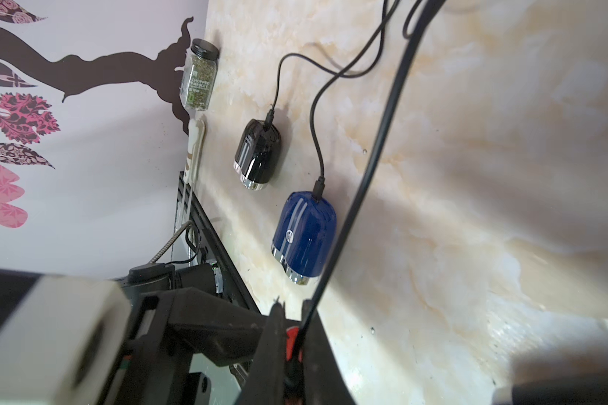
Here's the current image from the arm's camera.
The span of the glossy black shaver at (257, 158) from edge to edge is 5 cm.
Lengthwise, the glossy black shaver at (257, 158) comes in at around 7 cm.
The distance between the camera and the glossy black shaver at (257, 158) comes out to 27 cm.
